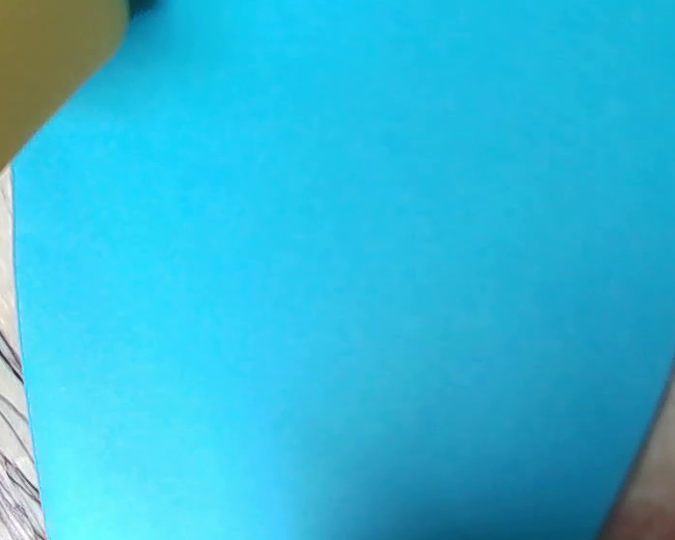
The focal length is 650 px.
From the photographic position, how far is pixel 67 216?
0.296 feet

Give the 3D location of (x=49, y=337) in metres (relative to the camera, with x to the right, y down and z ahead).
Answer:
(-0.051, 0.012, 0.107)

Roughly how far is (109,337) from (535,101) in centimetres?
7.3

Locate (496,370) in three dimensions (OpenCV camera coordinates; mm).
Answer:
(14, 8, 54)

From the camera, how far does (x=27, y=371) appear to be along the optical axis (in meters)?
0.119

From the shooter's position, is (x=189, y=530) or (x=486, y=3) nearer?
(x=486, y=3)

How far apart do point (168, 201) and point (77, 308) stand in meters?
0.034

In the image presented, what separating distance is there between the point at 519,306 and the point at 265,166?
0.094 ft

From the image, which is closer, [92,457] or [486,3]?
[486,3]

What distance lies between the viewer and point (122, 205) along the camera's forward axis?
0.265ft

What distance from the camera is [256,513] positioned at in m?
0.084

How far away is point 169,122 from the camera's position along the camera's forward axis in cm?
7.0

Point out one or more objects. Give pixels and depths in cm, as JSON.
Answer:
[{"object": "sheet", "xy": [382, 200], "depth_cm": 5.7}]

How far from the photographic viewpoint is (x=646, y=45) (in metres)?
0.038

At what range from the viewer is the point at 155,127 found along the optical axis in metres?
0.072

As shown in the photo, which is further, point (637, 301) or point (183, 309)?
point (183, 309)

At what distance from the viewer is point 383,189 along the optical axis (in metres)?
0.056
